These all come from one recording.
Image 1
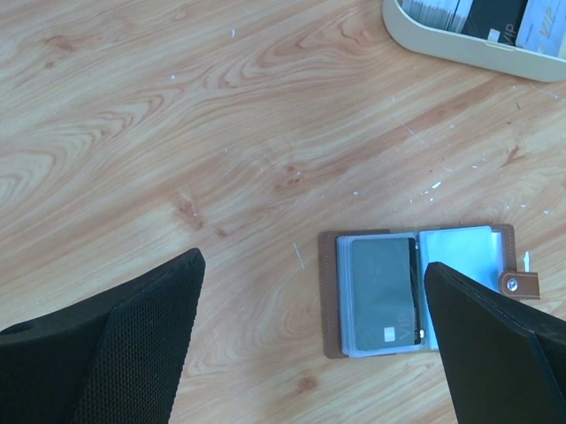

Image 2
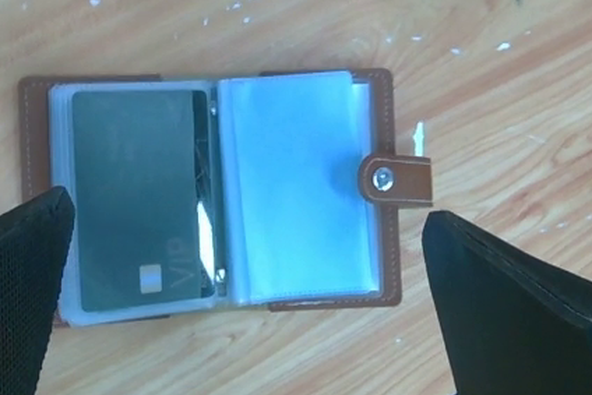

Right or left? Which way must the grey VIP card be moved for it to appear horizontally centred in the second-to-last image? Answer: left
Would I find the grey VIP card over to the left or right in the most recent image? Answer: left
